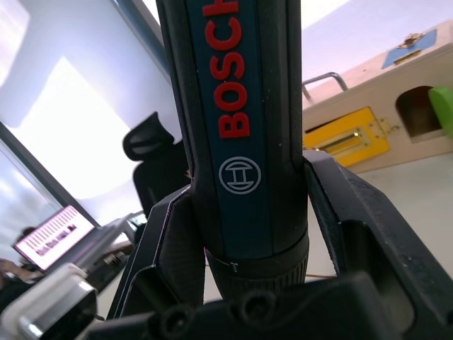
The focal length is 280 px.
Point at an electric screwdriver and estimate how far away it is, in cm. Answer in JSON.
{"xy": [233, 51], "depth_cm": 6.2}
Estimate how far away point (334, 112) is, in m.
0.39
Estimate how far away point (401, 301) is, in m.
0.06
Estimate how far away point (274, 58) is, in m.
0.06
